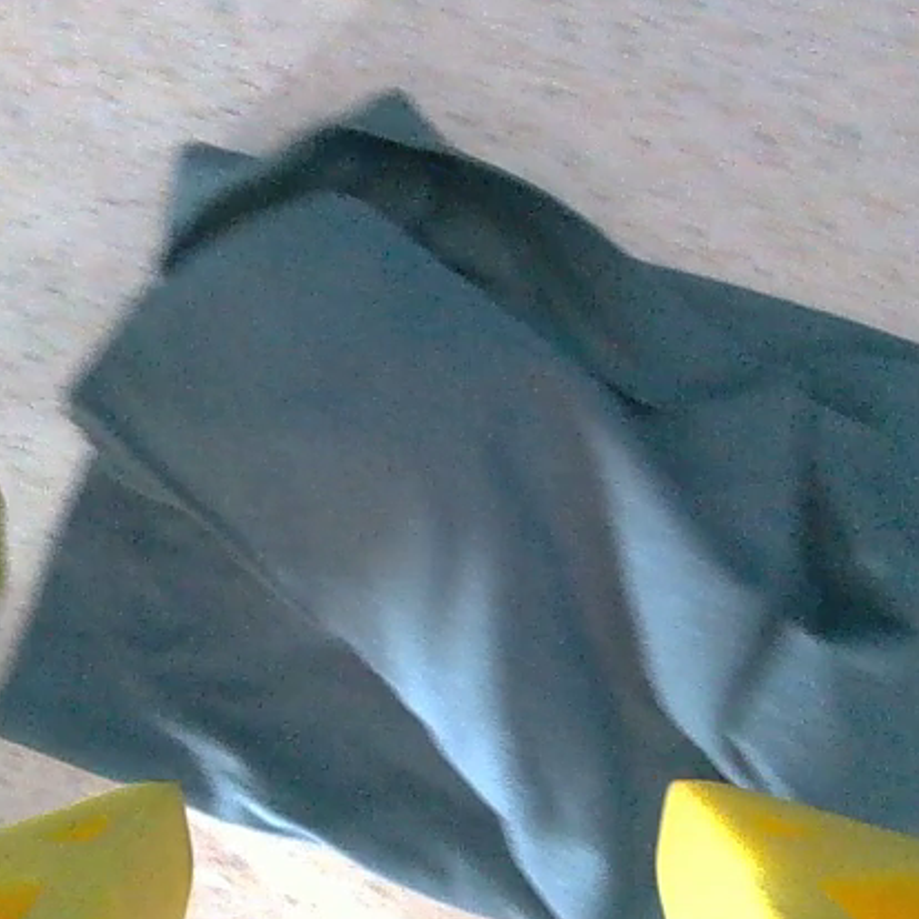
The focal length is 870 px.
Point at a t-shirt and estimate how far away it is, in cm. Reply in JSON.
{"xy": [542, 540], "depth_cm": 22.7}
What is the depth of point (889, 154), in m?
0.280
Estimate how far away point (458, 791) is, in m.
0.281
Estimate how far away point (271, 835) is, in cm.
29.9
